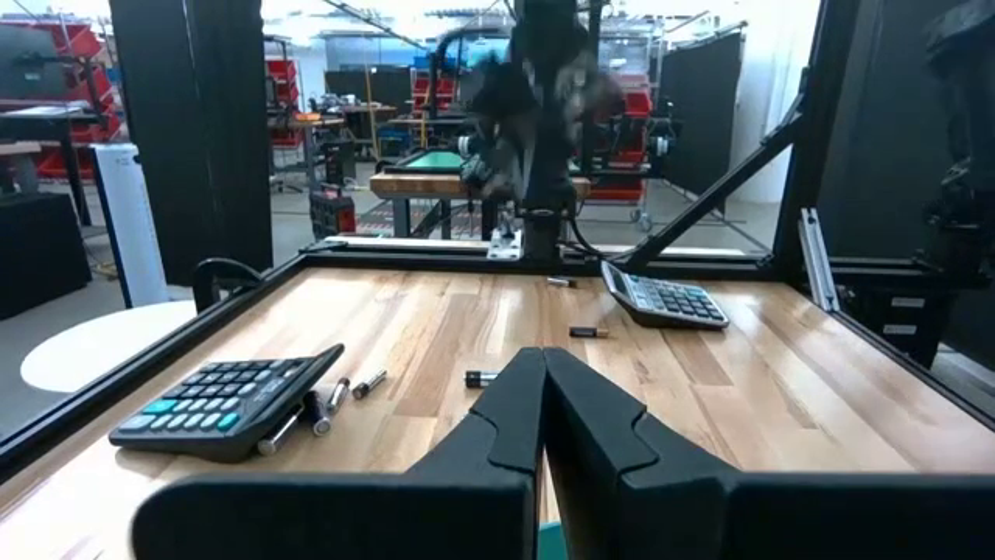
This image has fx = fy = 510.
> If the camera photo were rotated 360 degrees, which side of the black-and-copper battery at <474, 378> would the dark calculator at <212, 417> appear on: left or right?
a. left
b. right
a. left
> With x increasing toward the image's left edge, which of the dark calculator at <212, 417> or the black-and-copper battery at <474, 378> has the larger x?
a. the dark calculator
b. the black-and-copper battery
a. the dark calculator
